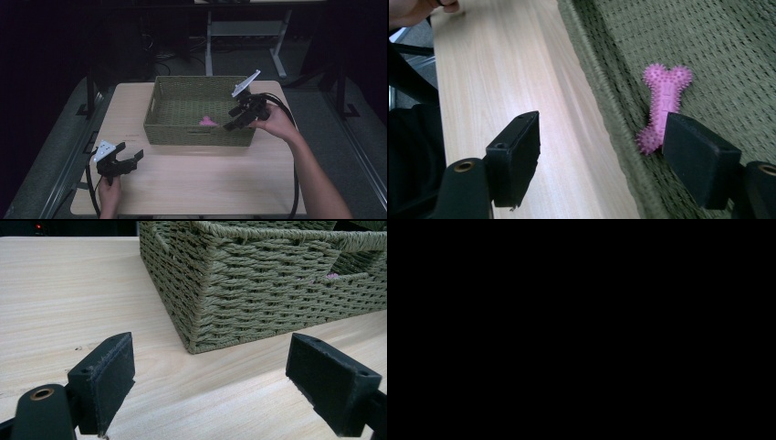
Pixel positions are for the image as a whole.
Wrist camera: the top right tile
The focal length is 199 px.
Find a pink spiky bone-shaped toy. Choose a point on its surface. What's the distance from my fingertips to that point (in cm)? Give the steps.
Where the fingertips would meet: at (597, 121), depth ≈ 11.2 cm
Pink spiky bone-shaped toy: at (664, 104), depth ≈ 23.1 cm
Forward = object depth - fingertip depth = 23.1 - 11.2 = 11.9 cm
Right of the fingertips ≈ 8.7 cm
Down from the fingertips ≈ -1.2 cm
Straight-line distance = sqrt(forward^2 + right^2 + down^2) = sqrt(11.9^2 + 8.7^2 + (-1.2)^2) = 14.8 cm
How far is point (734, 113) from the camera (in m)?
0.244
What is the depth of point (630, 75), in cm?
28.3
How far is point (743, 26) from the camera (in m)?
0.279
